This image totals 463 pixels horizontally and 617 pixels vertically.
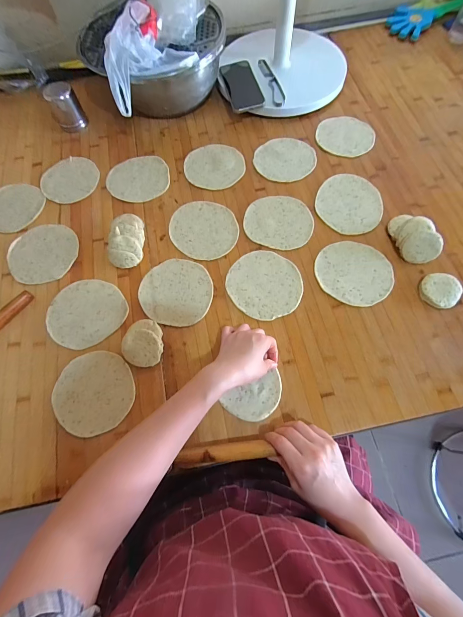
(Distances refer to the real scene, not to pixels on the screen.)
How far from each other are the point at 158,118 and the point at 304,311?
59.5 cm

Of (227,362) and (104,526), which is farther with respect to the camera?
(227,362)

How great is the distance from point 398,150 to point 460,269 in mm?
305

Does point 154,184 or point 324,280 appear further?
point 154,184

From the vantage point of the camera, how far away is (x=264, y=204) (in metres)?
0.594

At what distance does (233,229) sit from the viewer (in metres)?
0.577

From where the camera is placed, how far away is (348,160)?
62.6cm

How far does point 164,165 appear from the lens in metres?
0.650

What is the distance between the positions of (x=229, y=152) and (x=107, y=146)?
292 millimetres

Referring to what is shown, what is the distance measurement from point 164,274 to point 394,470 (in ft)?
3.313

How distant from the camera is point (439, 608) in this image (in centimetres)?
29.1

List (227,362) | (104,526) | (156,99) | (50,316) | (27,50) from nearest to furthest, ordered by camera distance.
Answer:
1. (104,526)
2. (227,362)
3. (50,316)
4. (156,99)
5. (27,50)

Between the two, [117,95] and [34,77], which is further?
[34,77]

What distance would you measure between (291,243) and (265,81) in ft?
1.432

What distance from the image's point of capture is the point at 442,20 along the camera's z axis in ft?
2.598

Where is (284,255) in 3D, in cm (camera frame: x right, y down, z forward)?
(9.9, -10.1, 54.8)

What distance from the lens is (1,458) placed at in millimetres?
444

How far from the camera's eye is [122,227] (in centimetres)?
55.0

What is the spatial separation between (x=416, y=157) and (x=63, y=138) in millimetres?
821

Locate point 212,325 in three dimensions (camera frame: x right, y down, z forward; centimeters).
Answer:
(-3.3, 3.0, 50.6)

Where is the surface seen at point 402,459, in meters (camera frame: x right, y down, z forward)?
(0.580, 0.512, 0.984)

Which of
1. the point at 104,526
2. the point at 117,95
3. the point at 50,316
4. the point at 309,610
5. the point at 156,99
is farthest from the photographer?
the point at 156,99

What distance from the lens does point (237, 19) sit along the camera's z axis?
777 mm
